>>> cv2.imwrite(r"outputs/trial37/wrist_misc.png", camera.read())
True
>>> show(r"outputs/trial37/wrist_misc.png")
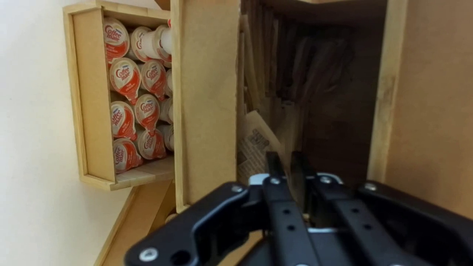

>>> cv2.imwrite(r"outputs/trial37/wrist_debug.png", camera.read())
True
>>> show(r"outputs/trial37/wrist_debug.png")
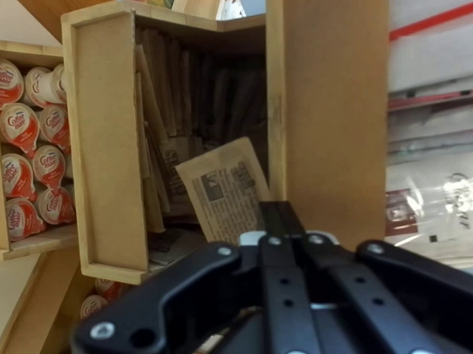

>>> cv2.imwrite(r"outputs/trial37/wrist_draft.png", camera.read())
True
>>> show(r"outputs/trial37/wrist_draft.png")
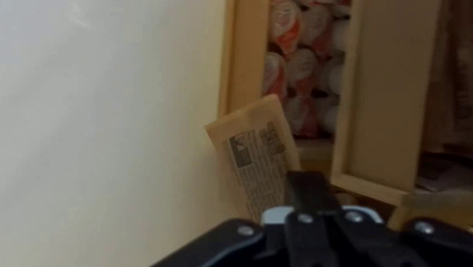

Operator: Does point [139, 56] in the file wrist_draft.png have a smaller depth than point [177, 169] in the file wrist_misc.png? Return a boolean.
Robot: False
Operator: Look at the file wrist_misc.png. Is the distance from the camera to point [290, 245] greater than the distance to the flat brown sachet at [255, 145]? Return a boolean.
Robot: False
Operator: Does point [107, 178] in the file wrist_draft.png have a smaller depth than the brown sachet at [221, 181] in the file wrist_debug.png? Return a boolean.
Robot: False
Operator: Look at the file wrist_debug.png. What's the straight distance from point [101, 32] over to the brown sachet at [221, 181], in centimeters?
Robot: 11.4 cm.
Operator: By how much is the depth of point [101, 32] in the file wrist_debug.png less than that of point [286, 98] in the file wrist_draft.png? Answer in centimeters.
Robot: 15.8 cm.
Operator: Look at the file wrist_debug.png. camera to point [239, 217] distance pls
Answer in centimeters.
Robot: 18.6 cm.
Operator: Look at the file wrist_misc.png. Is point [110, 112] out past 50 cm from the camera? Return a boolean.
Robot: False
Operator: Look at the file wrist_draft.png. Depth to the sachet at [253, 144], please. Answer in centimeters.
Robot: 18.5 cm.
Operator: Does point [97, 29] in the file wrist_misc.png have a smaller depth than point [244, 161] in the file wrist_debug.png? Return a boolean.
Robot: False
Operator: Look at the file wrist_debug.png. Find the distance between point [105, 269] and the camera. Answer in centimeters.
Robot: 22.9 cm.
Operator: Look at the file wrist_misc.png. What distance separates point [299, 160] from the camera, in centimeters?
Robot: 15.2 cm.
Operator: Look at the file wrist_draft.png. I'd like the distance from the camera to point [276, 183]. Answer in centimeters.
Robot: 18.3 cm.
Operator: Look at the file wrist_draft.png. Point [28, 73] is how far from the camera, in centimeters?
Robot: 27.3 cm.
